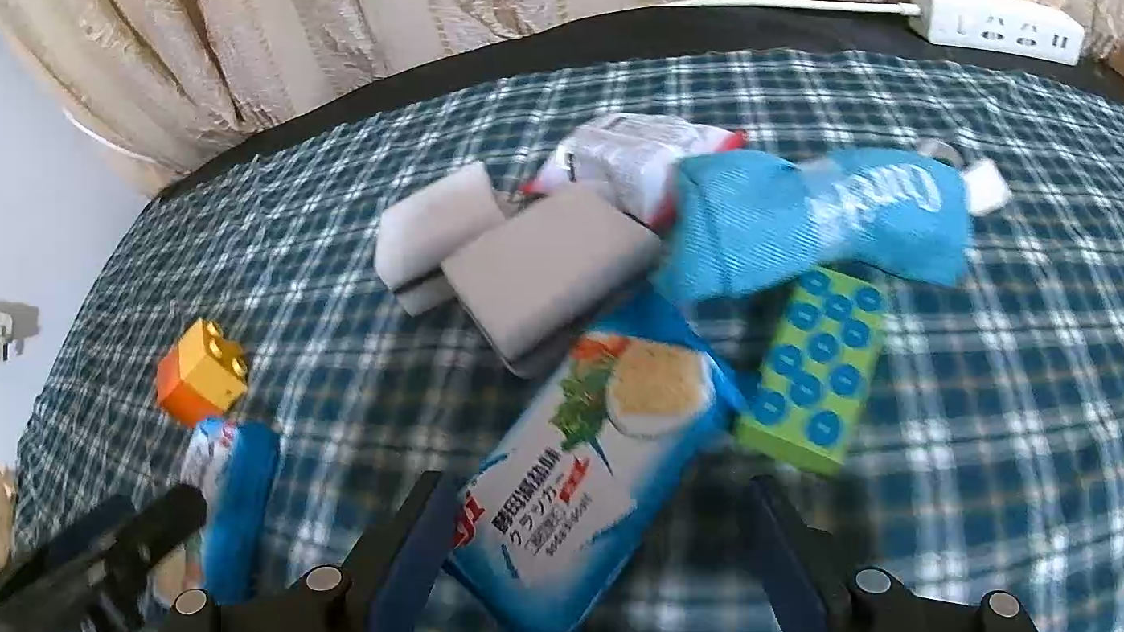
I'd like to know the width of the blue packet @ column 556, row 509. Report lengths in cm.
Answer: 4.1 cm
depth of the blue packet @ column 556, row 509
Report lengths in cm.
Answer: 10.9 cm
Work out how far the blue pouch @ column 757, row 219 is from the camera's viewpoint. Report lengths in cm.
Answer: 12.6 cm
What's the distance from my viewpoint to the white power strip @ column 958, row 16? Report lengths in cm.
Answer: 22.2 cm
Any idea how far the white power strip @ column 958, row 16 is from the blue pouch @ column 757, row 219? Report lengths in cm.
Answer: 31.3 cm
